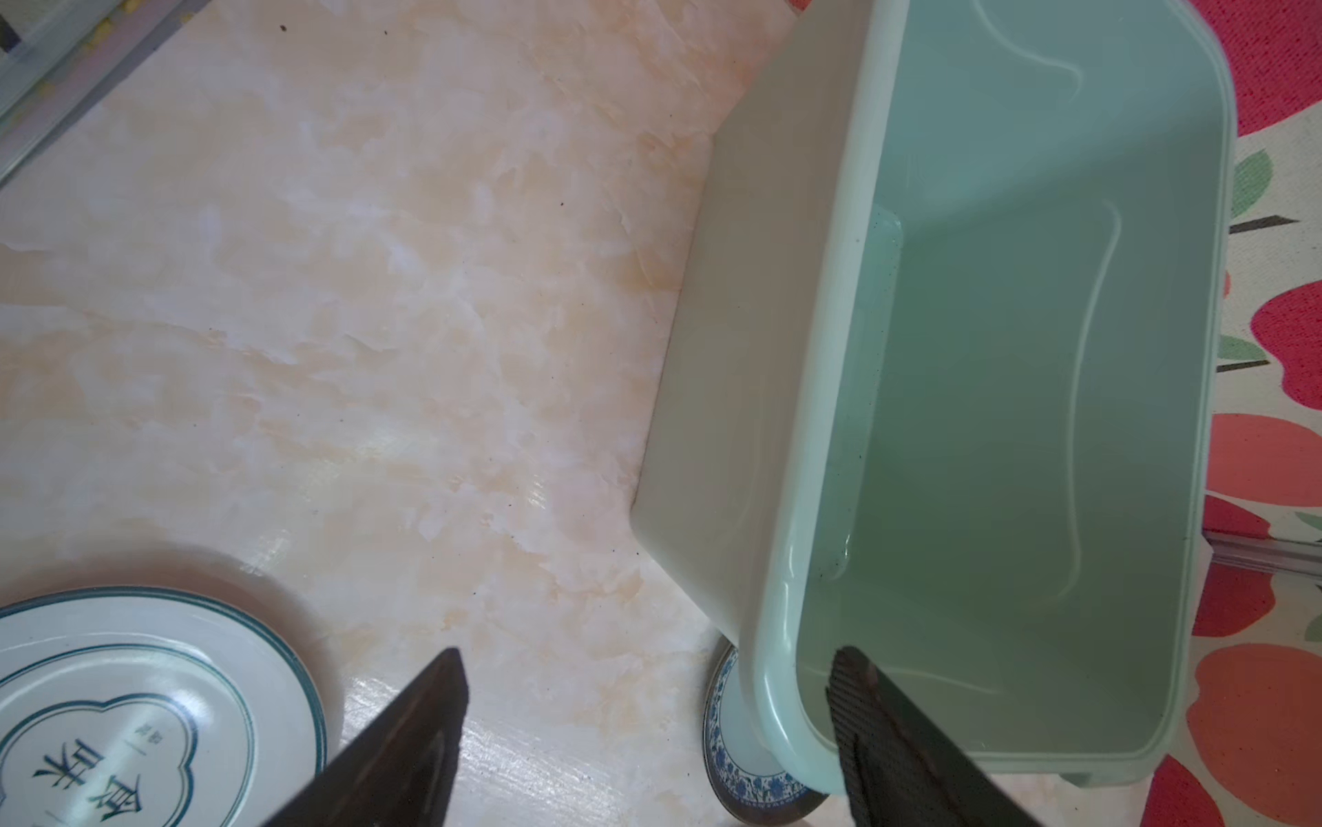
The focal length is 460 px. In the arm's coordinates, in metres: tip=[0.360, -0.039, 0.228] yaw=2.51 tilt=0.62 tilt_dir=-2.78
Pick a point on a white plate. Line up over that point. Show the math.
White plate: at (162, 725)
Where the gripper would land: (520, 506)
Gap right in the picture ~ -0.169 m
Gap up in the picture ~ -0.090 m
Picture right, in the arm's axes = (cos(yaw), sin(yaw)) = (cos(2.51), sin(2.51)) = (-0.807, 0.590)
Picture up, in the arm's axes = (-sin(yaw), cos(yaw)) = (-0.590, -0.807)
Move = gap right * picture right + gap up * picture up = -0.169 * (-0.807, 0.590) + (-0.090) * (-0.590, -0.807) = (0.189, -0.027) m
New position = tip + move = (0.360, -0.039) + (0.189, -0.027) = (0.549, -0.066) m
Distance to move = sqrt(0.189**2 + (-0.027)**2) = 0.191 m
Lined up already (within 0.02 m)? 0.191 >= 0.02, so no
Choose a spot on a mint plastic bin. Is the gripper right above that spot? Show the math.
Mint plastic bin: at (920, 484)
Where the gripper would land: (520, 506)
Gap right in the picture ~ 0.282 m
Gap up in the picture ~ 0.007 m
Picture right, in the arm's axes = (cos(yaw), sin(yaw)) = (cos(2.51), sin(2.51)) = (-0.807, 0.590)
Picture up, in the arm's axes = (-sin(yaw), cos(yaw)) = (-0.590, -0.807)
Move = gap right * picture right + gap up * picture up = 0.282 * (-0.807, 0.590) + 0.007 * (-0.590, -0.807) = (-0.232, 0.161) m
New position = tip + move = (0.360, -0.039) + (-0.232, 0.161) = (0.128, 0.122) m
Distance to move = sqrt((-0.232)**2 + 0.161**2) = 0.282 m
Lined up (within 0.02 m)? 0.282 >= 0.02, so no
